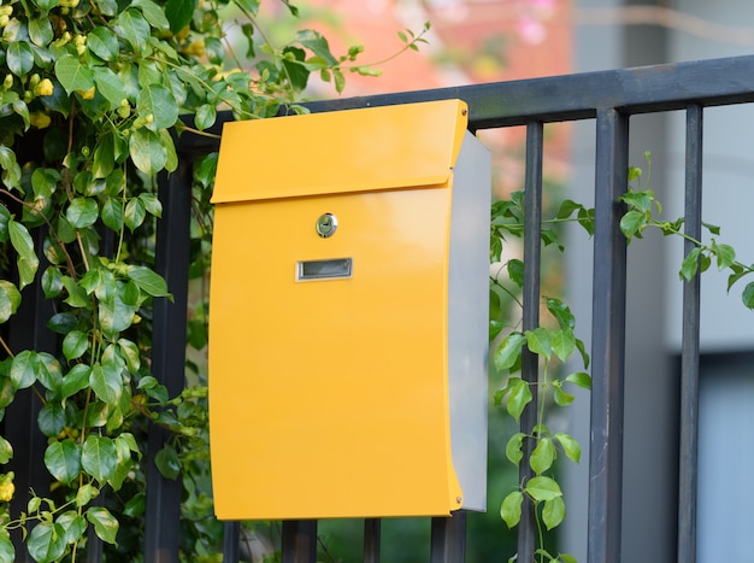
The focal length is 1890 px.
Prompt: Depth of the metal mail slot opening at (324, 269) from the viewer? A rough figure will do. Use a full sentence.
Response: Relative to the camera, the metal mail slot opening at (324, 269) sits at a depth of 6 feet.

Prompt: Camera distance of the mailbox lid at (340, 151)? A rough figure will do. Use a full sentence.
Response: In camera coordinates, the mailbox lid at (340, 151) has a depth of 6 feet.

